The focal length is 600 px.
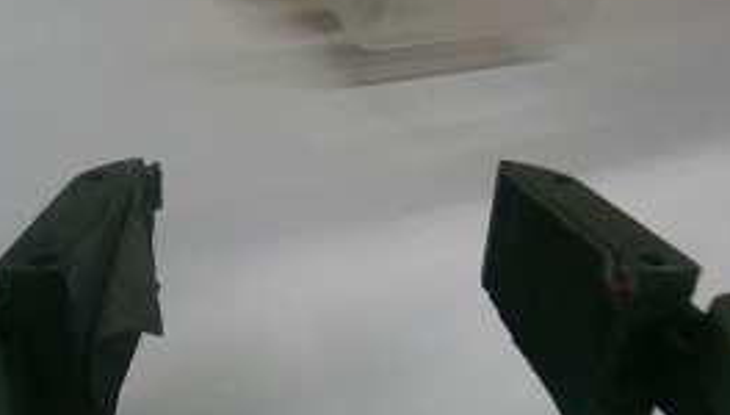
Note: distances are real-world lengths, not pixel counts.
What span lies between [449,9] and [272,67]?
7.0cm

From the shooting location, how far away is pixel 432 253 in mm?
193

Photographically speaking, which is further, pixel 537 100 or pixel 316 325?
pixel 537 100

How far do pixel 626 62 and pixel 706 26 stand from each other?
8.6cm

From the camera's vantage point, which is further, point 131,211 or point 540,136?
point 540,136

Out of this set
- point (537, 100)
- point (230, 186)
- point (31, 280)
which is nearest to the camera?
point (31, 280)

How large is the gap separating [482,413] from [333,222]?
0.072 metres

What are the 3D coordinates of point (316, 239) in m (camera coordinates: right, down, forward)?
(-0.015, 0.010, 0.184)

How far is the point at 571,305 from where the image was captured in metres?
0.091

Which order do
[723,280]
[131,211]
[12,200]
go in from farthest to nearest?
[723,280] > [12,200] > [131,211]

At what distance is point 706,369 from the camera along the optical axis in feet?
0.249

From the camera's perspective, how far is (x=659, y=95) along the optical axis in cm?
29.9

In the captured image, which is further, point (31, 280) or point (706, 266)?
point (706, 266)

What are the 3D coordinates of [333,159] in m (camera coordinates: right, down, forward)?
(-0.012, -0.017, 0.211)

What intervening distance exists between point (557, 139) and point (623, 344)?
181mm

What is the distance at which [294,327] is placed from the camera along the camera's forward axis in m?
0.161

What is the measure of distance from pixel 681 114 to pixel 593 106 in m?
0.045

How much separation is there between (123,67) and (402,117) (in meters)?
0.107

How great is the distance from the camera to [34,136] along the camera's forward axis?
0.598 feet

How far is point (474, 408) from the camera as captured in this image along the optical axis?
0.159 m

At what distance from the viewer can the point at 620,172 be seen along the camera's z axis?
249 millimetres

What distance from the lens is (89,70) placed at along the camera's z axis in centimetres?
21.0

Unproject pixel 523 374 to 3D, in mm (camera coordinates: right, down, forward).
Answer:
(44, 47, 171)
